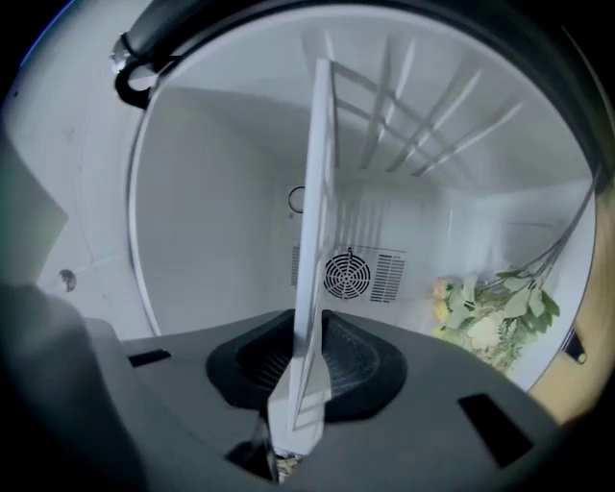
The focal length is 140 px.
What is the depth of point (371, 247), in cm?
22.9
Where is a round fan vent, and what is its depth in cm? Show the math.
Pixel: (348, 276)
Edge pixels: (330, 292), (363, 260)
Size in pixels = sqrt((363 - 330)^2 + (292 - 260)^2) = 46 px
Real size ≈ 8.1 cm
Depth = focal length * real size / size in pixels = 140 * 8.1 / 46 = 24.7 cm
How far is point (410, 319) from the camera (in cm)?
23.5
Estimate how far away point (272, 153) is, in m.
0.179
